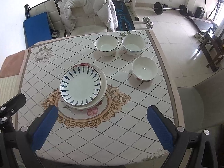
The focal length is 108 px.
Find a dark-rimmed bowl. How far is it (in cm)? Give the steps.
Position in the image: (106, 44)
Edges: (100, 51), (115, 37)
Span in the image = sqrt((115 - 100)**2 + (51 - 37)**2) = 21 px
Physical span ~ 10.6 cm
Distance = focal length * physical span / span in the image = 108 * 10.6 / 21 = 54.5 cm
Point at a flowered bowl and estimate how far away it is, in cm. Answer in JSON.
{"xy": [134, 44], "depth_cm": 53.1}
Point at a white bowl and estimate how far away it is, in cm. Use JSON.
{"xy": [144, 69], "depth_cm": 47.0}
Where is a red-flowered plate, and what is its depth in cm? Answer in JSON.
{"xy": [88, 64], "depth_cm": 47.6}
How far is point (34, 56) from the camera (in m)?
0.60
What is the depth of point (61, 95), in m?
0.41
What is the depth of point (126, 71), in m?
0.48
